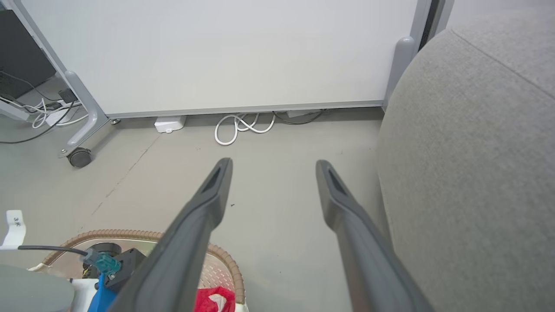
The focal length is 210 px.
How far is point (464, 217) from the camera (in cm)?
14.0
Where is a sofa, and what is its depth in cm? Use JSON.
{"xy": [477, 173], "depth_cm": 13.7}
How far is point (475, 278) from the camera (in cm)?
12.3
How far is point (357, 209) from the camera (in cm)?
7.8
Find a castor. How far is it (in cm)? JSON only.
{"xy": [79, 157], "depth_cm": 64.7}
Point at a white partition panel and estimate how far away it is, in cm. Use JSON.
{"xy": [217, 52], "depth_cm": 54.6}
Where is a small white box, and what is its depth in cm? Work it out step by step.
Location: (169, 125)
Edges: (154, 125), (184, 124)
Span in the image = sqrt((184 - 154)^2 + (125 - 124)^2) = 30 px
True span ≈ 10.0 cm
Depth = focal length * true span / span in the image = 210 * 10.0 / 30 = 70.0 cm
